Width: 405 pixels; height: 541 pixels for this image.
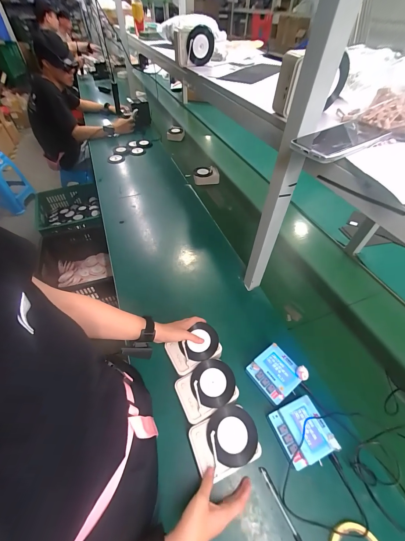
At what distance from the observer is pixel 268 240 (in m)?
0.592

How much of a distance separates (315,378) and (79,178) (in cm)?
201.0

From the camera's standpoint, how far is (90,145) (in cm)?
154.2

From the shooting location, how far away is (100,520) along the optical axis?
0.998ft

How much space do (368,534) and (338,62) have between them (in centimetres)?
76.6

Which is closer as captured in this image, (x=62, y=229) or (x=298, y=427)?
(x=298, y=427)

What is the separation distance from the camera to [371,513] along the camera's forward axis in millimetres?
415

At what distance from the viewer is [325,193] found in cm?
114.7

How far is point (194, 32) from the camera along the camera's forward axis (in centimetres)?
79.8

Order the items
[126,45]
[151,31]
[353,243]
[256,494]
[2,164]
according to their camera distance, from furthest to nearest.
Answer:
[2,164] > [126,45] > [151,31] > [353,243] > [256,494]

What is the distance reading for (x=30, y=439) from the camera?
0.183 m

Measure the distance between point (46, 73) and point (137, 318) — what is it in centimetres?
188.5

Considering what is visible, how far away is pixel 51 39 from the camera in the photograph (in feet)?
4.271

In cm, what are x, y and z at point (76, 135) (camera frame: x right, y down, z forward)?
(-83.8, -89.4, 151.4)

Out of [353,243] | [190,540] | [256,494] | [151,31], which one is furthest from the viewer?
[151,31]

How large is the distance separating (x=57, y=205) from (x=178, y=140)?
1.046 meters

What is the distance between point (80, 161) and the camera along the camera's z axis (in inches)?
65.75

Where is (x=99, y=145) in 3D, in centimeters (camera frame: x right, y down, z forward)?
(-69.3, -83.9, 153.5)

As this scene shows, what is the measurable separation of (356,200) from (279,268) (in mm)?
814

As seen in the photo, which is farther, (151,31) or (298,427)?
(151,31)

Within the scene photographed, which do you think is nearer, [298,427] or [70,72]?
[298,427]

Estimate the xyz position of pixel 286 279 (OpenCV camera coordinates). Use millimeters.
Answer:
(408, 46, 1109)

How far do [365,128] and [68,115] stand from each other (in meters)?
1.691
